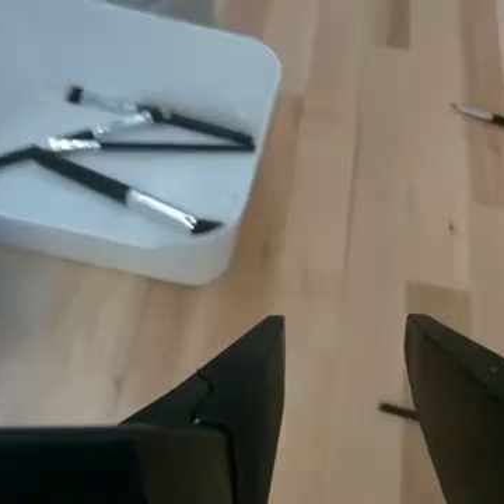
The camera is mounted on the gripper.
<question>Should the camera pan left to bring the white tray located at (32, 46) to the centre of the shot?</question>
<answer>Yes.</answer>
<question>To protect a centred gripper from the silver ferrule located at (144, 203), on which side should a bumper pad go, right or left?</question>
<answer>Left.</answer>
